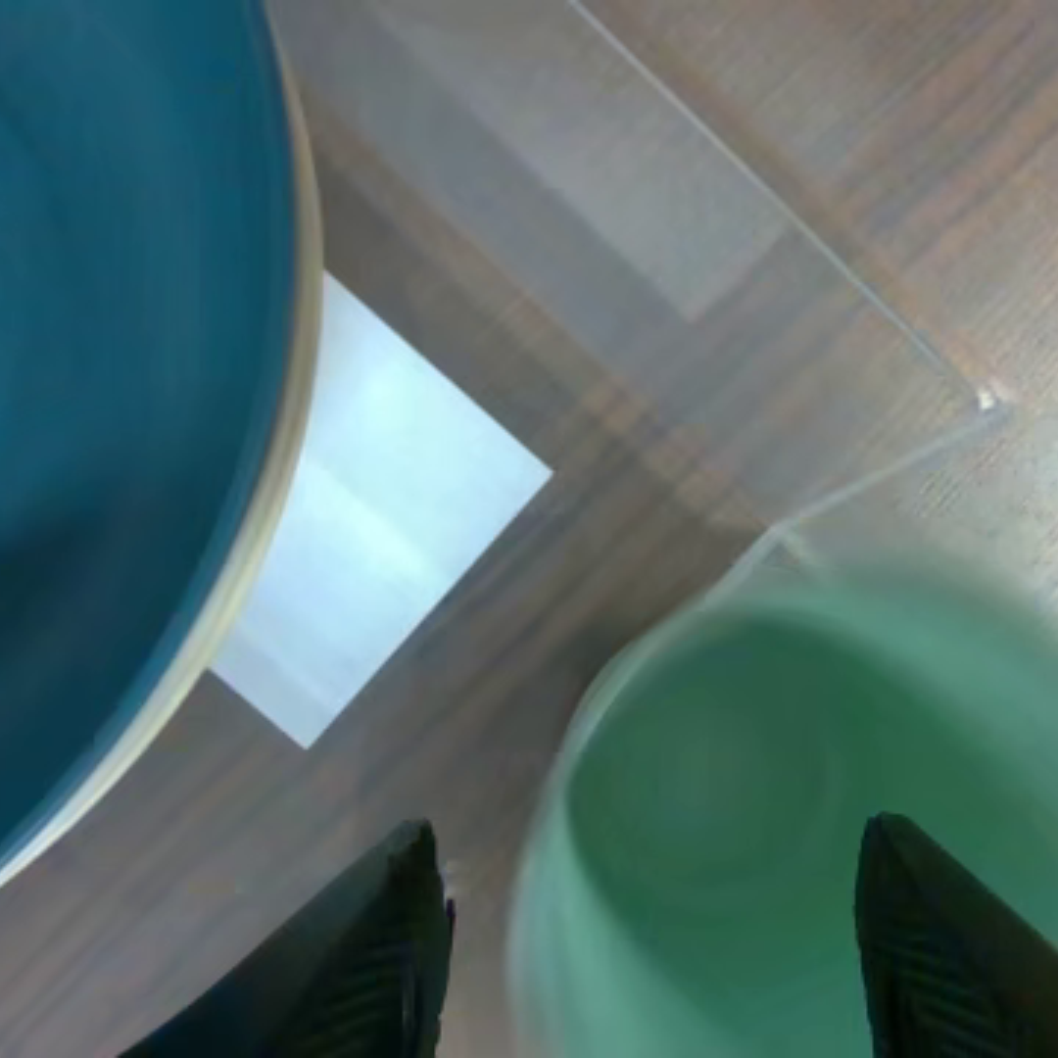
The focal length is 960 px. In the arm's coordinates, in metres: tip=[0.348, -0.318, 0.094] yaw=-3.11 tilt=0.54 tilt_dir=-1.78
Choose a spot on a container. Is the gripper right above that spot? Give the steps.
Container: pixel (936, 218)
Spot straight below the gripper: (588, 736)
Offset right in the image ~ 0.076 m
Offset up in the image ~ 0.112 m
Image right, in the arm's axes = (cos(yaw), sin(yaw)) = (cos(-3.11), sin(-3.11)) = (-1.000, -0.032)
Image up, in the arm's axes = (-sin(yaw), cos(yaw)) = (0.032, -1.000)
Move = offset right * image right + offset up * image up = 0.076 * (-1.000, -0.032) + 0.112 * (0.032, -1.000) = (-0.072, -0.114) m
Target = tip + move = (0.348, -0.318) + (-0.072, -0.114) = (0.276, -0.432) m
Length of the move = sqrt((-0.072)**2 + (-0.114)**2) = 0.135 m
Lined up (within 0.02 m)? 0.135 >= 0.02, so no
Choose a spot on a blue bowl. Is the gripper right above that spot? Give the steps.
Blue bowl: pixel (7, 236)
Spot straight below the gripper: (588, 736)
Offset right in the image ~ -0.100 m
Offset up in the image ~ 0.086 m
Image right, in the arm's axes = (cos(yaw), sin(yaw)) = (cos(-3.11), sin(-3.11)) = (-1.000, -0.032)
Image up, in the arm's axes = (-sin(yaw), cos(yaw)) = (0.032, -1.000)
Move = offset right * image right + offset up * image up = -0.100 * (-1.000, -0.032) + 0.086 * (0.032, -1.000) = (0.103, -0.083) m
Target = tip + move = (0.348, -0.318) + (0.103, -0.083) = (0.451, -0.401) m
Length of the move = sqrt(0.103**2 + (-0.083)**2) = 0.132 m
Lined up (within 0.02 m)? 0.132 >= 0.02, so no
